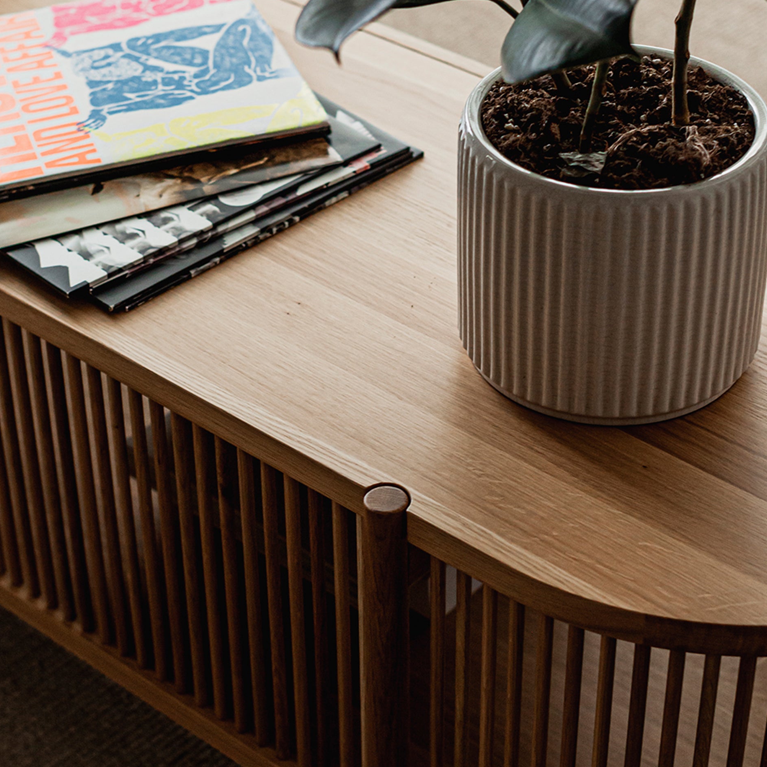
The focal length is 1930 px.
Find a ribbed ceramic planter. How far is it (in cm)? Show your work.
Pixel: (612, 280)
Opposite edges: (458, 283), (765, 277)
Size in the image = √((765 − 458)² + (283 − 277)²) = 307 px
Actual size ≈ 21.8 cm
Distance = focal length × actual size ÷ size in the image = 1930 × 21.8 ÷ 307 = 137.0 cm
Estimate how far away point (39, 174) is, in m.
1.650
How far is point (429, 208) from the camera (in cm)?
166.2
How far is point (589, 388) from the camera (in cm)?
141.2
